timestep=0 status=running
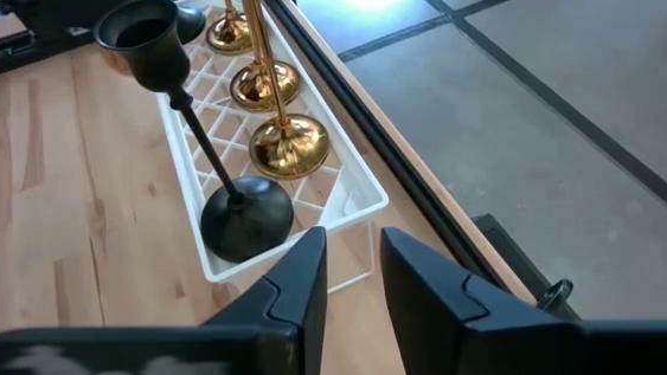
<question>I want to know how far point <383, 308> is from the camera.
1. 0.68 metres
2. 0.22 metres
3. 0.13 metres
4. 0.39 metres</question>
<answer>4</answer>
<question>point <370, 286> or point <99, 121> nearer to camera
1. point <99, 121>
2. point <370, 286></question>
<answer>2</answer>
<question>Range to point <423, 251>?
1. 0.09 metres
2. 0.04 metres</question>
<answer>1</answer>
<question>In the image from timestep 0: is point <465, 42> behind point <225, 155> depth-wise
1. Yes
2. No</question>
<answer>1</answer>
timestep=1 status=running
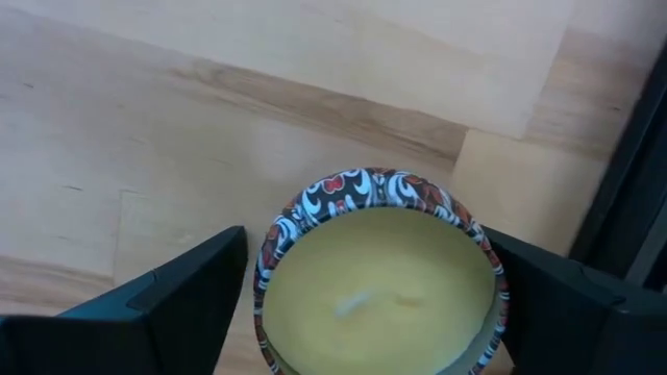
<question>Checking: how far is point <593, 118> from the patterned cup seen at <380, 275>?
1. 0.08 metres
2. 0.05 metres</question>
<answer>1</answer>
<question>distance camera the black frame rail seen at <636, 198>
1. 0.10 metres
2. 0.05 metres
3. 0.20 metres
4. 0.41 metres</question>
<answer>1</answer>
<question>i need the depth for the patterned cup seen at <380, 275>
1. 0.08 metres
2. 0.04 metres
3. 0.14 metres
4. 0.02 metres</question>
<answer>1</answer>
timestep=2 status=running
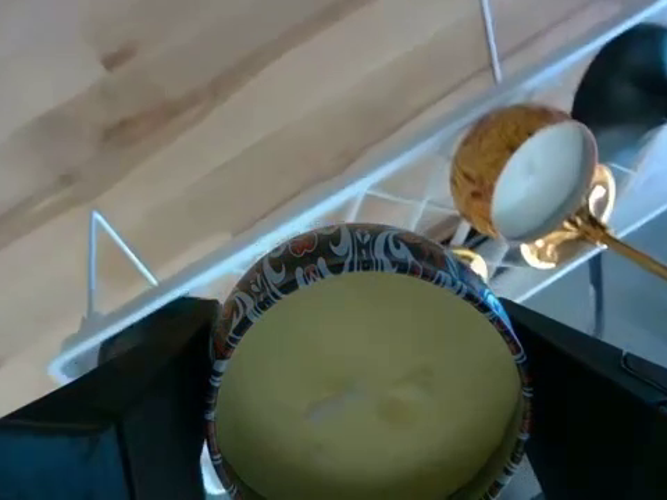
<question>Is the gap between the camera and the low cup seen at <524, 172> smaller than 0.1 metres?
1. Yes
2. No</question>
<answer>2</answer>
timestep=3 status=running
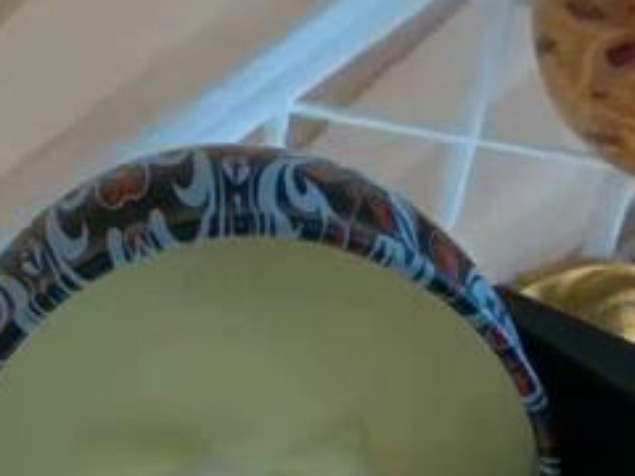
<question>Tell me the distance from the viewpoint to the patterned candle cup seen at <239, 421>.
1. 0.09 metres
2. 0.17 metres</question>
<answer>1</answer>
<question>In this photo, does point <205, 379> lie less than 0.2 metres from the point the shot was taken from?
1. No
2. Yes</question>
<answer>2</answer>
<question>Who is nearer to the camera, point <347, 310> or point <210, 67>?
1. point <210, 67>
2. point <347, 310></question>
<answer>2</answer>
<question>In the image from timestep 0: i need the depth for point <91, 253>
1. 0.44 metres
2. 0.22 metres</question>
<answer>1</answer>
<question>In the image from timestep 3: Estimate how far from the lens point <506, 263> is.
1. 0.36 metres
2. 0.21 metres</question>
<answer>1</answer>
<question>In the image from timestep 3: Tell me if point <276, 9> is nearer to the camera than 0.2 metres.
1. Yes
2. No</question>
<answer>2</answer>
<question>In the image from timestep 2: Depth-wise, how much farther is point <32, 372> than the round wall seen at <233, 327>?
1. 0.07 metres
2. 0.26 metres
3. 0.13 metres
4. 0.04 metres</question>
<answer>2</answer>
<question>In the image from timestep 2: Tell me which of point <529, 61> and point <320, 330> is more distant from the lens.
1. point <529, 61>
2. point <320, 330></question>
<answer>1</answer>
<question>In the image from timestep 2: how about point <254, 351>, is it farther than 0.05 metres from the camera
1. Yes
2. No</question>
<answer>1</answer>
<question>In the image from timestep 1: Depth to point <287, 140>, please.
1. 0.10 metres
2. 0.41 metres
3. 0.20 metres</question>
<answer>1</answer>
